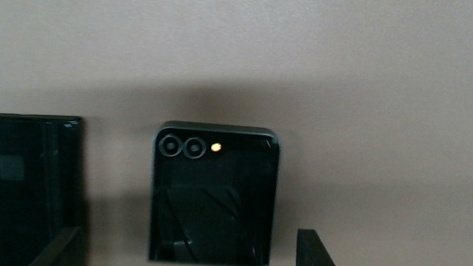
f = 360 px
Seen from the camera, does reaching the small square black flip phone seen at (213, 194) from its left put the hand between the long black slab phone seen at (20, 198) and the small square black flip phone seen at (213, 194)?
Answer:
Yes.
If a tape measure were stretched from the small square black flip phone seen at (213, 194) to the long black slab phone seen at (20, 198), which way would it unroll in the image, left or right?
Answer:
Left.
